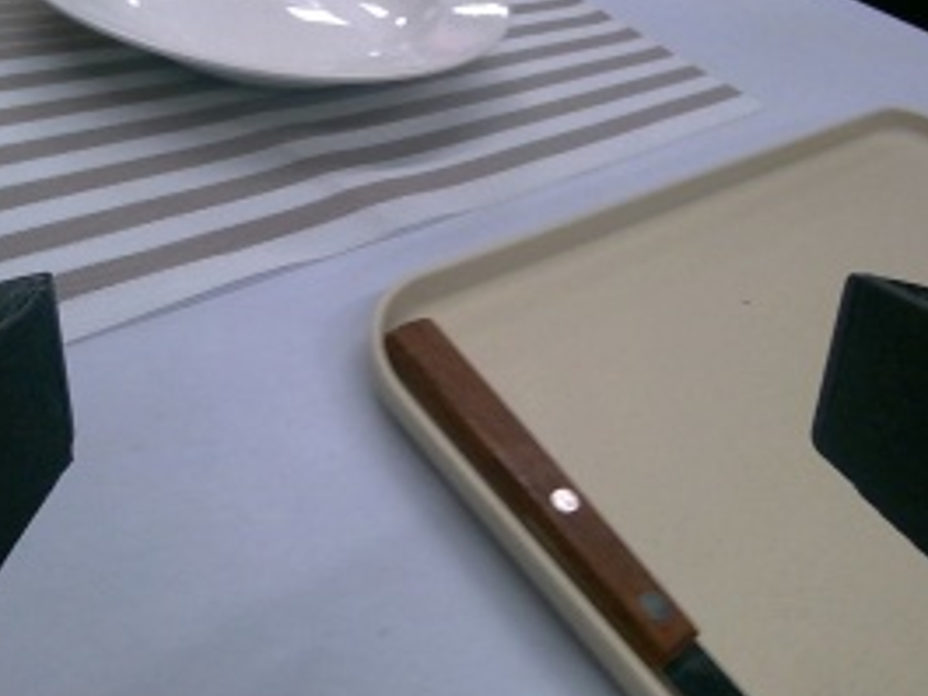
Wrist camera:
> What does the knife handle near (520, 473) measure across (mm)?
15 millimeters
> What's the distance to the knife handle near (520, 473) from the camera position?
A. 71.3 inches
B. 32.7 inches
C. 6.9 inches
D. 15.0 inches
C
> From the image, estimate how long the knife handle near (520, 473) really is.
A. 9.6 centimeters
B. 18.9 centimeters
A
